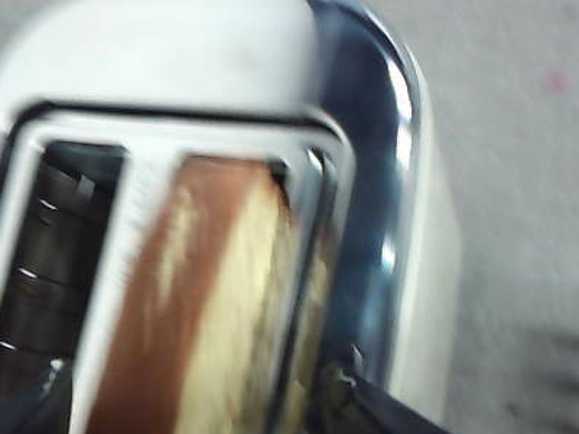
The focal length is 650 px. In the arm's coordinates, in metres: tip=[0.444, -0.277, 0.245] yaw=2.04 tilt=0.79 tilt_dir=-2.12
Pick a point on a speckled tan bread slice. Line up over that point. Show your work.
Speckled tan bread slice: at (188, 382)
Spot straight below the gripper: (277, 397)
Gap right in the picture ≈ -0.021 m
Gap up in the picture ≈ 0.004 m
Picture right, in the arm's axes = (cos(yaw), sin(yaw)) = (cos(2.04), sin(2.04)) = (-0.452, 0.892)
Picture up, in the arm's axes = (-sin(yaw), cos(yaw)) = (-0.892, -0.452)
Move = gap right * picture right + gap up * picture up = -0.021 * (-0.452, 0.892) + 0.004 * (-0.892, -0.452) = (0.006, -0.021) m
Target = tip + move = (0.444, -0.277) + (0.006, -0.021) = (0.450, -0.298) m
Length of the move = sqrt(0.006^2 + (-0.021)^2) = 0.022 m
Lined up before moving (within 0.02 m)? 0.022 >= 0.02, so no
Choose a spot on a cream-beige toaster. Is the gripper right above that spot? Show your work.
Cream-beige toaster: at (160, 49)
Spot straight below the gripper: (277, 397)
Gap right in the picture ≈ -0.032 m
Gap up in the picture ≈ 0.109 m
Picture right, in the arm's axes = (cos(yaw), sin(yaw)) = (cos(2.04), sin(2.04)) = (-0.452, 0.892)
Picture up, in the arm's axes = (-sin(yaw), cos(yaw)) = (-0.892, -0.452)
Move = gap right * picture right + gap up * picture up = -0.032 * (-0.452, 0.892) + 0.109 * (-0.892, -0.452) = (-0.083, -0.078) m
Target = tip + move = (0.444, -0.277) + (-0.083, -0.078) = (0.361, -0.355) m
Length of the move = sqrt((-0.083)^2 + (-0.078)^2) = 0.114 m
Lined up (within 0.02 m)? 0.114 >= 0.02, so no
